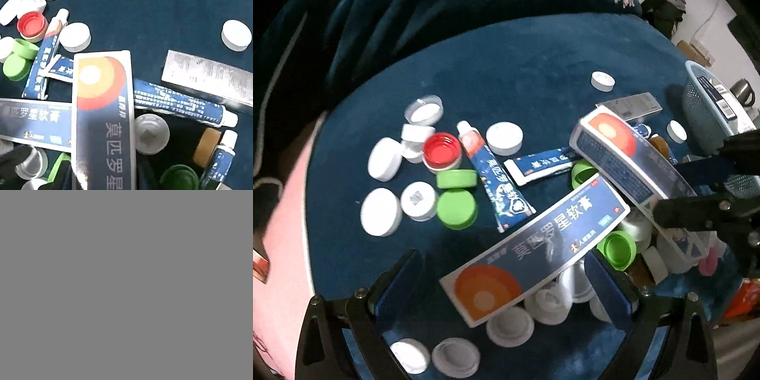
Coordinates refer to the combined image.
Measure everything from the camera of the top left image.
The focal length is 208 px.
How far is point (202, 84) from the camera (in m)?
0.149
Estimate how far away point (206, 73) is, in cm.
14.9
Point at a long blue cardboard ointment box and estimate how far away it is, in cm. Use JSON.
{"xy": [103, 147], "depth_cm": 11.9}
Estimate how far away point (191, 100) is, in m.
0.158
